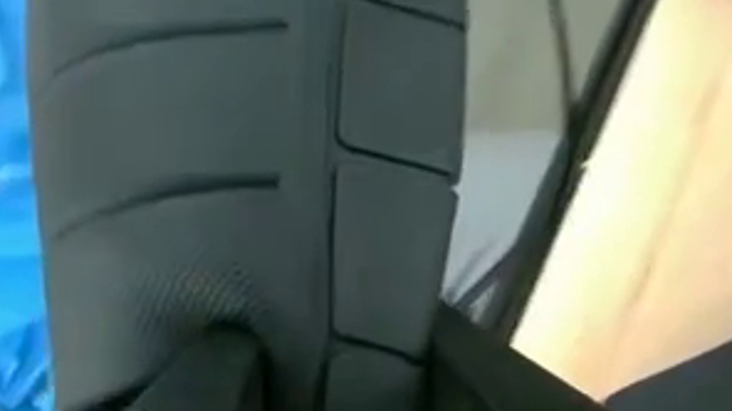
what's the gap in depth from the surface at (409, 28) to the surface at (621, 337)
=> Around 29.1cm deeper.
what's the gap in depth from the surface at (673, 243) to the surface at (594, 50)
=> Around 9.7cm deeper.
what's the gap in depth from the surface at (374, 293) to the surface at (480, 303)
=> Around 34.2cm deeper.
